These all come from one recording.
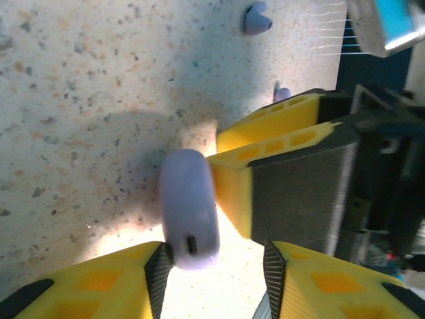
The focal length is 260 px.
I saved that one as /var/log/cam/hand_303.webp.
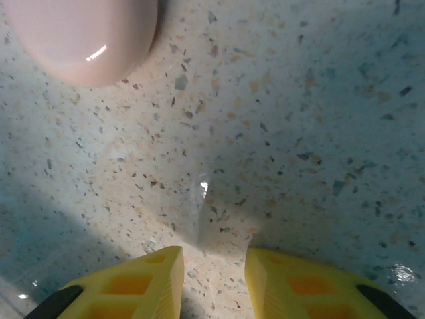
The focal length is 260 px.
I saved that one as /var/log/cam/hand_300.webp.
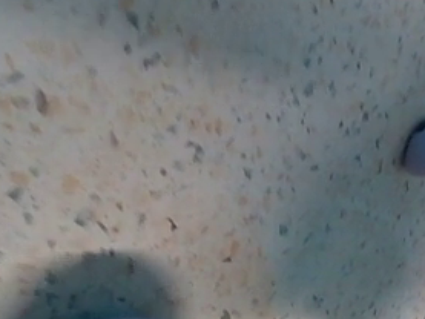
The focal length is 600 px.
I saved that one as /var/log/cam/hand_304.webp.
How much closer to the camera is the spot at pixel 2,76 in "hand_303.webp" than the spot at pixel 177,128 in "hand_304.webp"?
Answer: 5.4 centimeters
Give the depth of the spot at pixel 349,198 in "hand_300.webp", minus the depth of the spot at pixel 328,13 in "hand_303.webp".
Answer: -31.1 centimeters
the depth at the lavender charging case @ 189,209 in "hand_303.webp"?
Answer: 9.1 centimeters
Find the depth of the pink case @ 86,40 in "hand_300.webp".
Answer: 6.6 centimeters
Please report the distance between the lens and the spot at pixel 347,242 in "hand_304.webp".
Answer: 17.6 centimeters
